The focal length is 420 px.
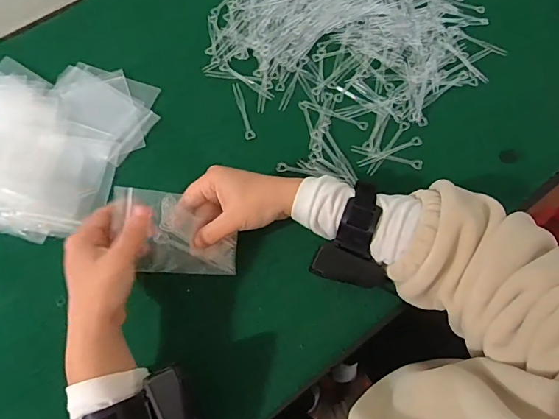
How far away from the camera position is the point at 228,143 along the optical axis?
0.529 m

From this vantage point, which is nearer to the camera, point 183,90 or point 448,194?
point 448,194

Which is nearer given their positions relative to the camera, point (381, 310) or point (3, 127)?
point (381, 310)

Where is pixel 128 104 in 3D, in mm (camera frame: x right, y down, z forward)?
(-184, -131, 559)

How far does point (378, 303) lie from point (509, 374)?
16.1 centimetres

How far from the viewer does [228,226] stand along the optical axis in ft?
1.386

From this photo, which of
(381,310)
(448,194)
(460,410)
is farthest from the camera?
(381,310)

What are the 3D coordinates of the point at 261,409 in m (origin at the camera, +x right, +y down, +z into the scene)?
(-0.016, 0.196, 0.415)

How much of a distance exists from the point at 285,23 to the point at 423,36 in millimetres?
186

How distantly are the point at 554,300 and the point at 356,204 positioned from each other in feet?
0.621

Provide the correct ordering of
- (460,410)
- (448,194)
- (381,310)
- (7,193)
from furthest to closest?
1. (7,193)
2. (381,310)
3. (448,194)
4. (460,410)

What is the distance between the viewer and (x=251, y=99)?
551 mm

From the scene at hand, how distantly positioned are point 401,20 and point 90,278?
0.484m

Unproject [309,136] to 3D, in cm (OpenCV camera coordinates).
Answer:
(3.9, -8.9, 52.0)

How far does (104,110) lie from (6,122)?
109 mm

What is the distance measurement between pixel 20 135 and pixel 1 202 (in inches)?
3.47

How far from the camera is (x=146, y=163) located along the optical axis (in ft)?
1.733

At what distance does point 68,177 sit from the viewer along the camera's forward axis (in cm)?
52.3

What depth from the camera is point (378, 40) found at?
0.555 m

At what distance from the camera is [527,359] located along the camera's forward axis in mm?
275

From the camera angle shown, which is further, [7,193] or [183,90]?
[183,90]

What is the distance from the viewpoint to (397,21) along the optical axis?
0.557 meters

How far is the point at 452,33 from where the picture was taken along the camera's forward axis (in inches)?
21.52
